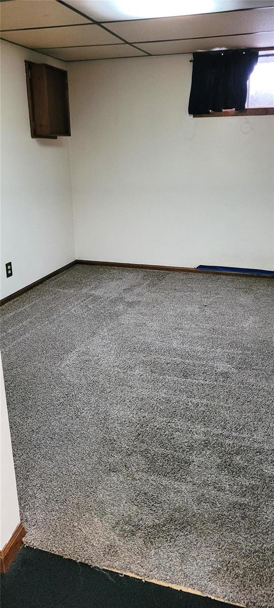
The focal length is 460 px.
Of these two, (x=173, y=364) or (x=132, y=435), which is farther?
(x=173, y=364)

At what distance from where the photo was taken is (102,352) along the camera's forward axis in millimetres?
3080

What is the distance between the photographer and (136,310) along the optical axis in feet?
12.6

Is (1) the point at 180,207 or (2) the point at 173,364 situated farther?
(1) the point at 180,207

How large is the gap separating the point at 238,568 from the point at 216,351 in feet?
5.44

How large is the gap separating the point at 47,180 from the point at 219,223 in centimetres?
178

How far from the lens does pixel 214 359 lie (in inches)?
117

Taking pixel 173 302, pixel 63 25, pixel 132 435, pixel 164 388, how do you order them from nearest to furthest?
pixel 132 435 → pixel 164 388 → pixel 63 25 → pixel 173 302

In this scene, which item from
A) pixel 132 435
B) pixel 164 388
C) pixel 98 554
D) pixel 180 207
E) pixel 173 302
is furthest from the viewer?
pixel 180 207

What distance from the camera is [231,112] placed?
14.2ft

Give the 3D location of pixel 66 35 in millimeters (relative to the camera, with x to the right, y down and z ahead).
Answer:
(-529, -2012, 3459)

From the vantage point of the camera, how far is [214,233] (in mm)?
4758

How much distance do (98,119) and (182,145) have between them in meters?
0.93

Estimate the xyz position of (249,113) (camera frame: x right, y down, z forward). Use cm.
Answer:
(105, -177, 429)

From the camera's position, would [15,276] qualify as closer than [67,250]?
Yes

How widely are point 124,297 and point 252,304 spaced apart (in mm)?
1121

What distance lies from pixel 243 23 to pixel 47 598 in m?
3.42

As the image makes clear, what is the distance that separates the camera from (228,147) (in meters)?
4.47

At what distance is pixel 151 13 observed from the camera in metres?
2.91

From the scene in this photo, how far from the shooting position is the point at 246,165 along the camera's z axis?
446cm

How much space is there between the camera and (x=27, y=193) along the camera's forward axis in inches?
166

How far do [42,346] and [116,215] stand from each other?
7.42 feet

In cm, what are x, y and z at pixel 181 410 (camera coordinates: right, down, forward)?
(24, 56, 243)
